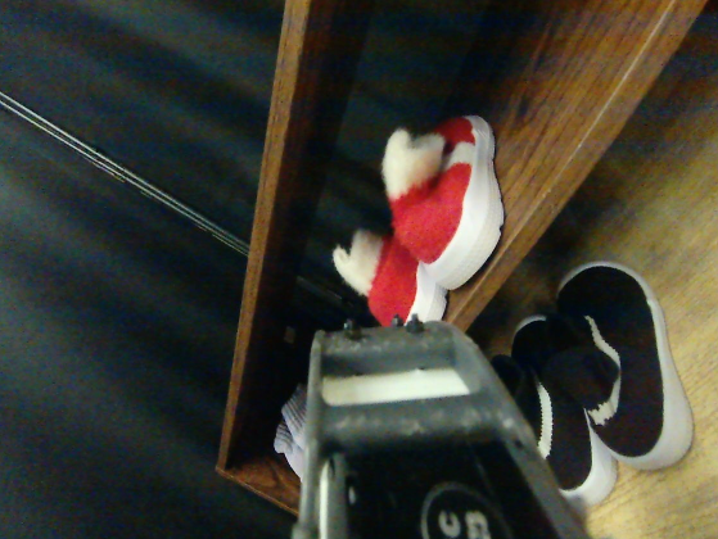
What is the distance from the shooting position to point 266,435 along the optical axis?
1.392 feet

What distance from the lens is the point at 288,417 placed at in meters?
0.402

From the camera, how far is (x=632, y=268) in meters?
0.230

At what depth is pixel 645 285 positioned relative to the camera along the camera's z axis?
21.9 cm

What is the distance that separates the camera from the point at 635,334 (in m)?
0.218

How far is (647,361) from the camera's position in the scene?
0.207 m
